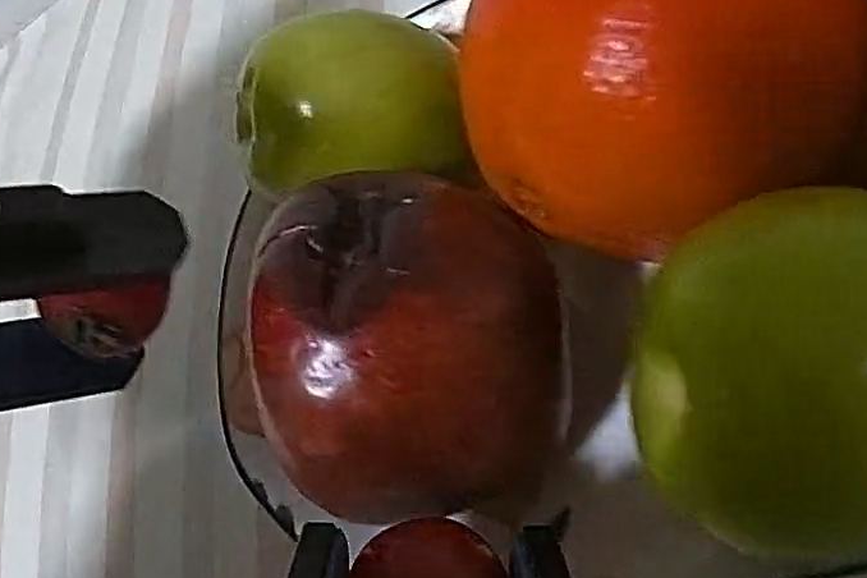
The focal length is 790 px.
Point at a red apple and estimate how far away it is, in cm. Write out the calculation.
Pixel: (406, 335)
Edges: (253, 365), (562, 320)
Apparent span = √((562 - 253)² + (365 - 320)²) = 312 px
Real span ≈ 5.0 cm
Depth = focal length × real span / apparent span = 790 × 5.0 / 312 = 12.7 cm
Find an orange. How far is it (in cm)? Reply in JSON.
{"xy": [669, 23], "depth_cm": 10.6}
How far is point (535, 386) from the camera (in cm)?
12.4
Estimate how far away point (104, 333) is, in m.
0.14
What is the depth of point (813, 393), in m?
0.09
